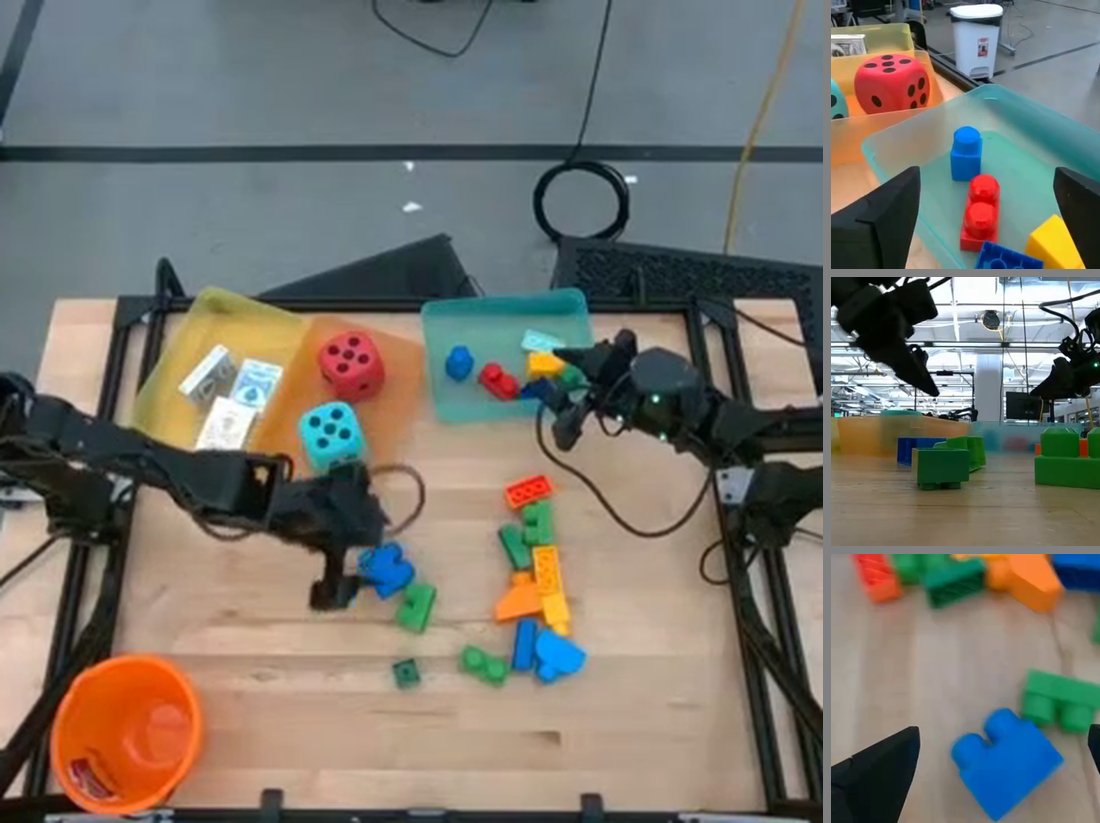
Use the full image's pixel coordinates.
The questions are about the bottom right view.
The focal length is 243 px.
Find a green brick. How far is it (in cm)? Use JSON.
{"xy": [1063, 697], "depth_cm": 18.2}
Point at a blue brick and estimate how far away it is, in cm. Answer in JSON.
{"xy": [1006, 760], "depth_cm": 16.5}
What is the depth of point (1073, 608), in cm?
25.4
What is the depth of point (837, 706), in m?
0.213
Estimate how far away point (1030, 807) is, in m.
0.186
